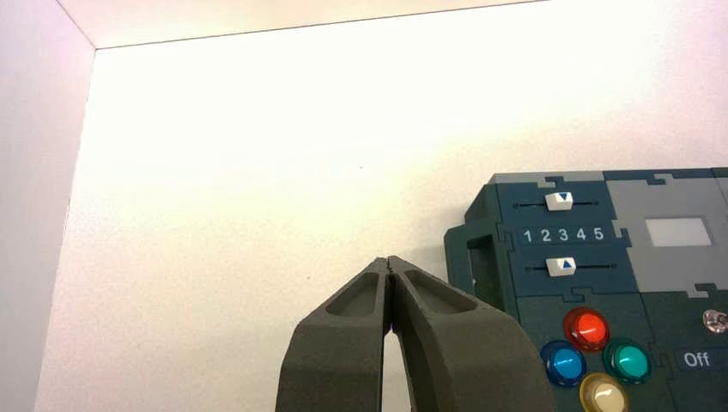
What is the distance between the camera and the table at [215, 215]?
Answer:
16.3 inches
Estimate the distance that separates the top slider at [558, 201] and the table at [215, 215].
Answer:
13.6 inches
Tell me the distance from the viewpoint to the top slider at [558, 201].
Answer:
12.2 inches
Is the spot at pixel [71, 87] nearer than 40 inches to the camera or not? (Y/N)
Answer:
Y
